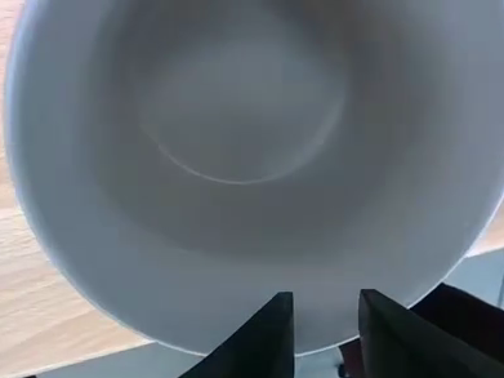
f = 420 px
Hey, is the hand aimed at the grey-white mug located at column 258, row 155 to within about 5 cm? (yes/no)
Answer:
Yes.
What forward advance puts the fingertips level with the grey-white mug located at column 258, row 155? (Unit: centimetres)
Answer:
6.2
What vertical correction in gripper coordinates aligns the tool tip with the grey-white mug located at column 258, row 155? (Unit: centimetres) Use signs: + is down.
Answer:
-3.0
